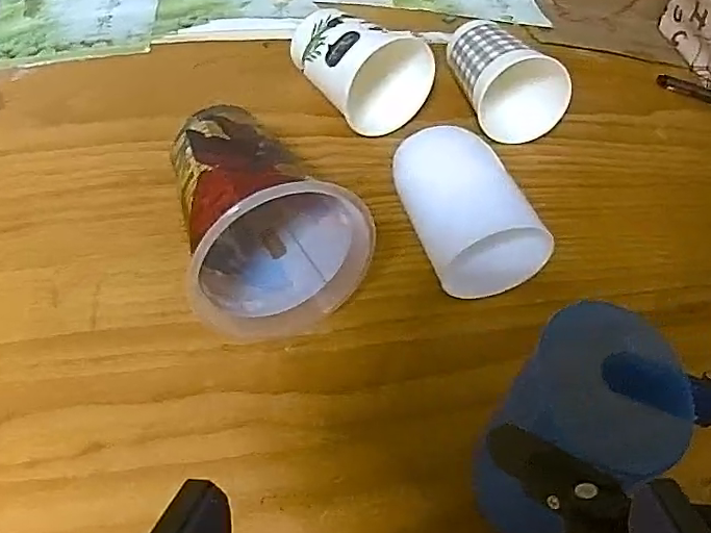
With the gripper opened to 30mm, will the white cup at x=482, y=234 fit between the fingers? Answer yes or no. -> No.
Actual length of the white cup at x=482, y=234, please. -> 102mm.
